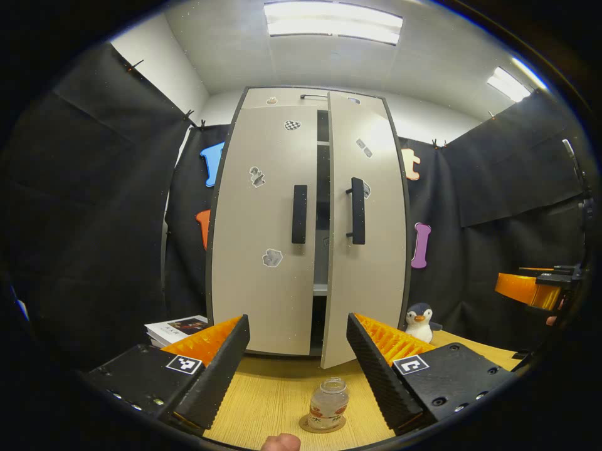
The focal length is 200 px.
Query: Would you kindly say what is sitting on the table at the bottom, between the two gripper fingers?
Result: It is a small clear glass jar.
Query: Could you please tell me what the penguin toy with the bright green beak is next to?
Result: Its beak is orange, not green; it's beside the right gripper finger.
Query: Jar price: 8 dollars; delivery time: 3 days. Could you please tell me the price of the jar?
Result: 8 dollars
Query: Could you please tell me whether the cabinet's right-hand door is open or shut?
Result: Slightly open
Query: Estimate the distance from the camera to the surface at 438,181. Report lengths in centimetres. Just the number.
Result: 112.4
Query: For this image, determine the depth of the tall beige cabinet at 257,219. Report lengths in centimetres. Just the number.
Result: 47.1
